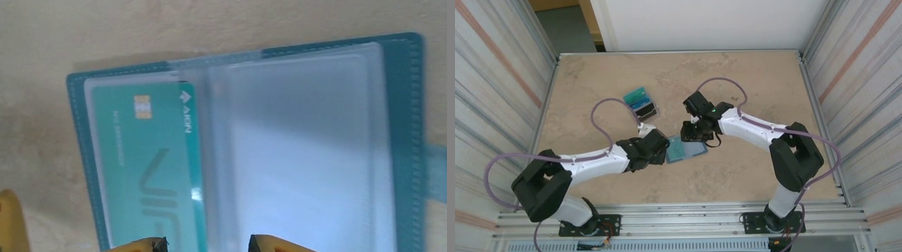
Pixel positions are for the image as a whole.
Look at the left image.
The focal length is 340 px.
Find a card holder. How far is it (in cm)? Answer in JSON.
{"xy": [408, 139], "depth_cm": 13.0}
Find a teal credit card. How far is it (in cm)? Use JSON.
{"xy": [153, 174], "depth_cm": 16.3}
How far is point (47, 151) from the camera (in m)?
0.196
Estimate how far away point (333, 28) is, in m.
0.133
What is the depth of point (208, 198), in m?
0.157
